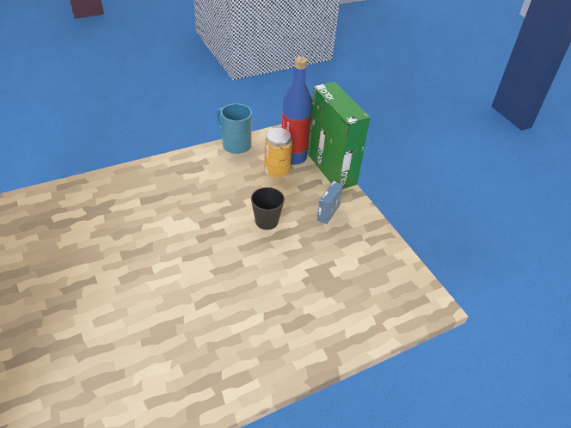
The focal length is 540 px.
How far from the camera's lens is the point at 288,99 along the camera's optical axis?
4.525ft

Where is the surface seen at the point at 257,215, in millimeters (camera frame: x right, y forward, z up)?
(-66, 1294, -3)

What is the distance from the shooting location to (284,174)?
1.459 meters

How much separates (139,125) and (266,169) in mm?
1484

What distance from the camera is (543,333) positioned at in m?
1.978

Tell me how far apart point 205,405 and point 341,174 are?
67.2 centimetres

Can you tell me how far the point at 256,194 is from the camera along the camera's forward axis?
1.316 m

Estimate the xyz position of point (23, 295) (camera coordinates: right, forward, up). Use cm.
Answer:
(-55.1, 116.4, -17.1)

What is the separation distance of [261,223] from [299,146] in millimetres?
274

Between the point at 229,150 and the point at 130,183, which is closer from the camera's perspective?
the point at 130,183

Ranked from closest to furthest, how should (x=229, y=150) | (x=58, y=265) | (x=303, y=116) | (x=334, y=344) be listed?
1. (x=334, y=344)
2. (x=58, y=265)
3. (x=303, y=116)
4. (x=229, y=150)

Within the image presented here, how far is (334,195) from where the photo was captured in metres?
1.321

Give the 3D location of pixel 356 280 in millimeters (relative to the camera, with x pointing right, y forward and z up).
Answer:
(162, 1232, -152)

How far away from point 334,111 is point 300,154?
201mm

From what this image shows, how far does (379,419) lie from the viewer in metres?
1.721

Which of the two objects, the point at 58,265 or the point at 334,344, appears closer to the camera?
the point at 334,344

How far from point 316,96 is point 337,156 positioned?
0.163 metres

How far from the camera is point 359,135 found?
133.2 cm

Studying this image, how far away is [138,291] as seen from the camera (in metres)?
1.183

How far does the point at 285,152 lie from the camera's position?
1407 mm

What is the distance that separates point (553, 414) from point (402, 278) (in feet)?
3.135

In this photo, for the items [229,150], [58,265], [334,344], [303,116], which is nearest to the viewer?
[334,344]
